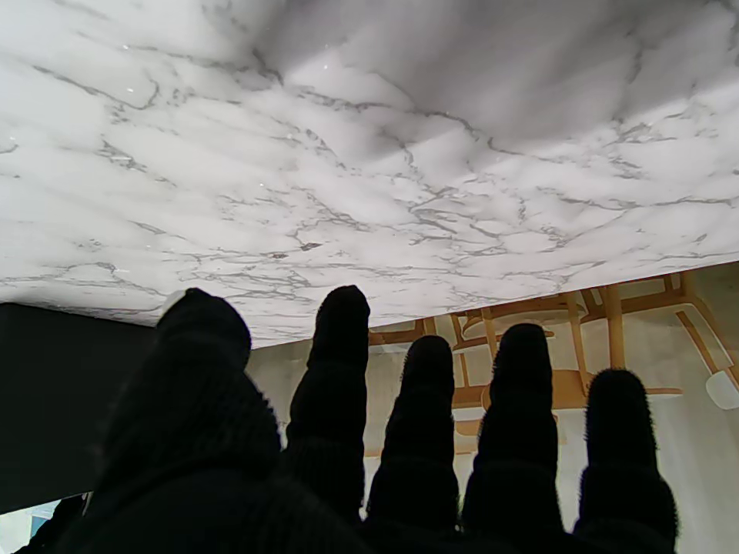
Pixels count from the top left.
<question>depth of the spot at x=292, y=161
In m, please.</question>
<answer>about 0.164 metres</answer>
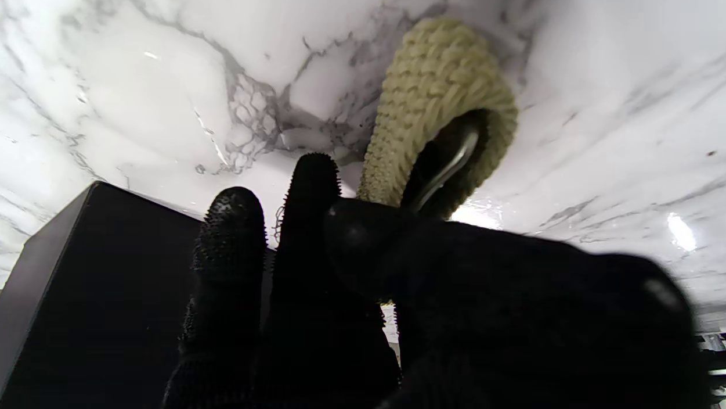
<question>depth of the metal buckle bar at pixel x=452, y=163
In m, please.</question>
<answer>about 0.100 metres</answer>
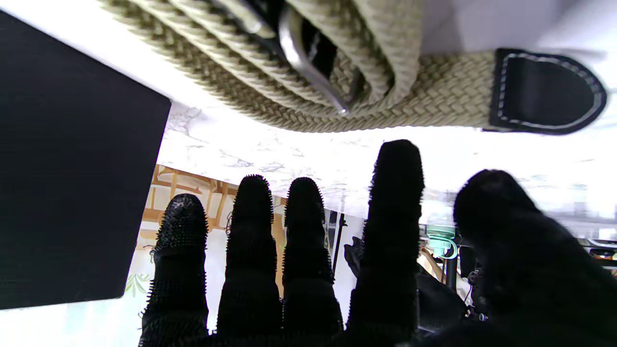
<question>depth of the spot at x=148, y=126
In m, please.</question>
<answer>about 0.188 metres</answer>
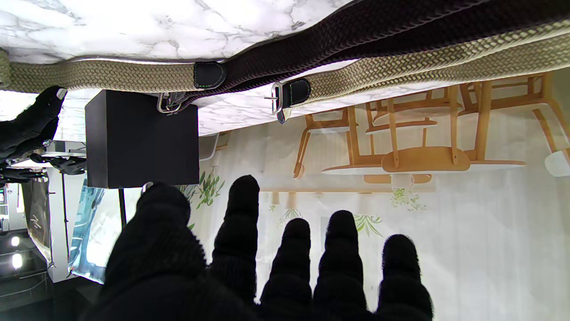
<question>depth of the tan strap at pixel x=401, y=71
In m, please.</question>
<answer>about 0.246 metres</answer>
